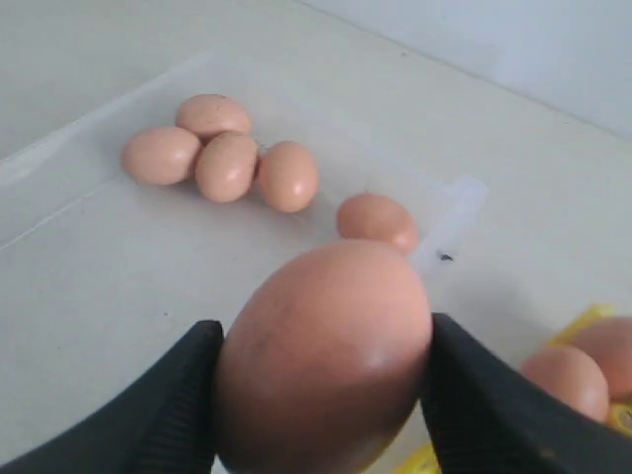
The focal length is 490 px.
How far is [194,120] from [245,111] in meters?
0.043

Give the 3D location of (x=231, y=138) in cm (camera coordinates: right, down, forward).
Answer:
(-6.0, -5.7, 34.9)

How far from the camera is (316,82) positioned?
1.553 ft

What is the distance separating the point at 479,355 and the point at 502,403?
17mm

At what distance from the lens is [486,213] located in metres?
0.384

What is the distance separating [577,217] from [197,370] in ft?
1.219

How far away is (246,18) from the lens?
1.757ft

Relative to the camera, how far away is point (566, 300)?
0.340m

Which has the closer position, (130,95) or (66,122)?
(130,95)

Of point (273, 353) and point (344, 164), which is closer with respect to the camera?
point (273, 353)

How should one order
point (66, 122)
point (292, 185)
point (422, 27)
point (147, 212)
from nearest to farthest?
point (292, 185)
point (147, 212)
point (66, 122)
point (422, 27)

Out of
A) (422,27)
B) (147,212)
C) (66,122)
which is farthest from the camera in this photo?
(422,27)

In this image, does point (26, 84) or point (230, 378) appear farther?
point (26, 84)

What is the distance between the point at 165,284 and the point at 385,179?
6.58 inches

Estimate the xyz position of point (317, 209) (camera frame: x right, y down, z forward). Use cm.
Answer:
(0.2, -0.6, 37.7)

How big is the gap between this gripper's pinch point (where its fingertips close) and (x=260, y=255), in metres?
0.233

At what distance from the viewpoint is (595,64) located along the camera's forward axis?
0.414m

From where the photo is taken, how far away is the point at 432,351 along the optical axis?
10.4cm

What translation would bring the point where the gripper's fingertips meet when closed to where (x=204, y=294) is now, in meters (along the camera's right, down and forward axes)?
(-0.076, 0.018, 0.208)

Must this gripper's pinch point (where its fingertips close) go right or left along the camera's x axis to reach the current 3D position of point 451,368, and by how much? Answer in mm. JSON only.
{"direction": "right", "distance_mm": 25}

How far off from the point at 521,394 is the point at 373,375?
0.024m

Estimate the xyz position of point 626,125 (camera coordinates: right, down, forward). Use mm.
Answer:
(274, -81, 433)

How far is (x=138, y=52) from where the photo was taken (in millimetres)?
489

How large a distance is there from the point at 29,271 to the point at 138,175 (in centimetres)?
9.6

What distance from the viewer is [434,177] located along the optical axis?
15.95 inches

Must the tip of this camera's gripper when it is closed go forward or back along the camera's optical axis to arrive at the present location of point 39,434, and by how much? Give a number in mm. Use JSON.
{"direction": "forward", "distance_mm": 152}

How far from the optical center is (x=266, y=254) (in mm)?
350
